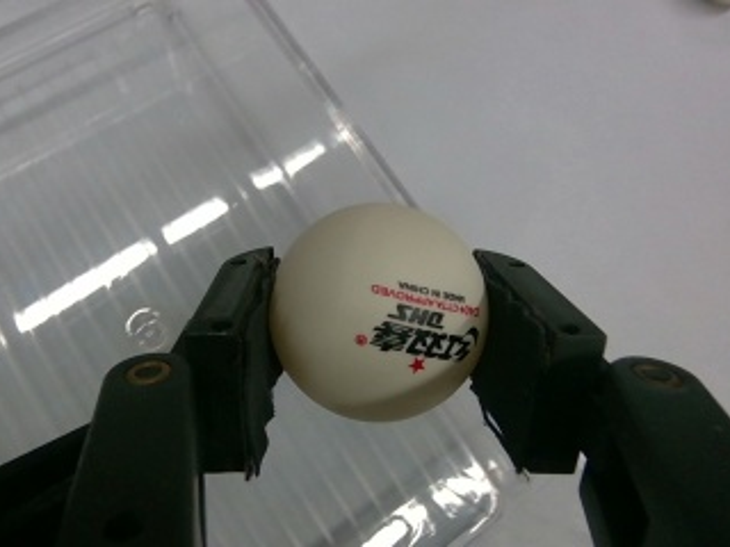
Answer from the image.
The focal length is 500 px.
**Give me the depth of the white ping-pong ball located at (379, 327).**
6.9cm

**Give me the depth of the spot at pixel (441, 477).**
18.6cm

**Give me the depth of the spot at pixel (674, 358).**
21.1cm

**Give me the depth of the spot at pixel (607, 311).**
21.0cm

**Give me the depth of the spot at pixel (265, 80).**
20.6cm

